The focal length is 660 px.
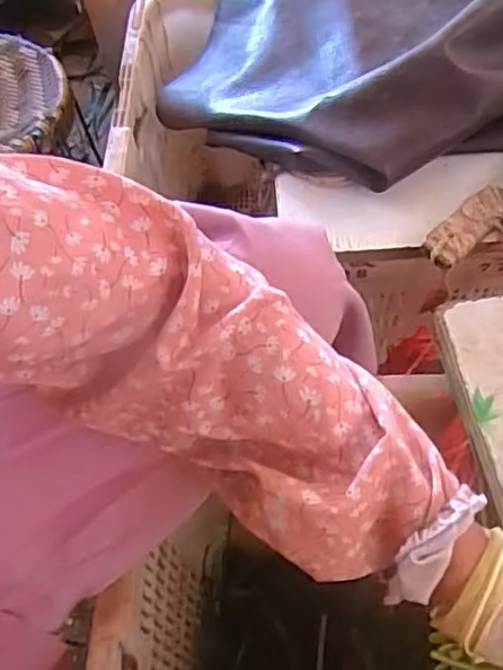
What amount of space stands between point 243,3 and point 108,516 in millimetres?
678

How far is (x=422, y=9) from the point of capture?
0.811 m

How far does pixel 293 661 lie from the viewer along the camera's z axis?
0.729 m

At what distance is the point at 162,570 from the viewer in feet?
1.978

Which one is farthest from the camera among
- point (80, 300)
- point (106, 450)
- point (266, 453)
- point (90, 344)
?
point (106, 450)

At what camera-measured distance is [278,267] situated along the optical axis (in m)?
0.446

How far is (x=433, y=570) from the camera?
33.6cm

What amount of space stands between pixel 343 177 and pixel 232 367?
0.320 meters

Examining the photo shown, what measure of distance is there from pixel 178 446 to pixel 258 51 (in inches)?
20.87

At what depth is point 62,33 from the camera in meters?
1.493

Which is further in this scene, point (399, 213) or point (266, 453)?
point (399, 213)

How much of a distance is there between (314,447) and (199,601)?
1.499ft

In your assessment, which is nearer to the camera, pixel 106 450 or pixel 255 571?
pixel 106 450

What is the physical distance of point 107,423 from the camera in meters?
0.399

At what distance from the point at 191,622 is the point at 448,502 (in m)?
0.460

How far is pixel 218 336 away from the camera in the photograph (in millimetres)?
342

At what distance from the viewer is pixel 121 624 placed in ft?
1.566

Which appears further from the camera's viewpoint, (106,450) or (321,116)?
(321,116)

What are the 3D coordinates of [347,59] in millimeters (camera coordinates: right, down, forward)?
(108, -309, 713)

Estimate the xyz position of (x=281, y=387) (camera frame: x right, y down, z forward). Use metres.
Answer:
(0.016, 0.027, 0.357)

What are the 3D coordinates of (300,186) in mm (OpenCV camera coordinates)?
(48, -146, 640)

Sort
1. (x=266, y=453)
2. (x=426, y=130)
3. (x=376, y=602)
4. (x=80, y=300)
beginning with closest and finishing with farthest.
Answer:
(x=80, y=300) < (x=266, y=453) < (x=426, y=130) < (x=376, y=602)
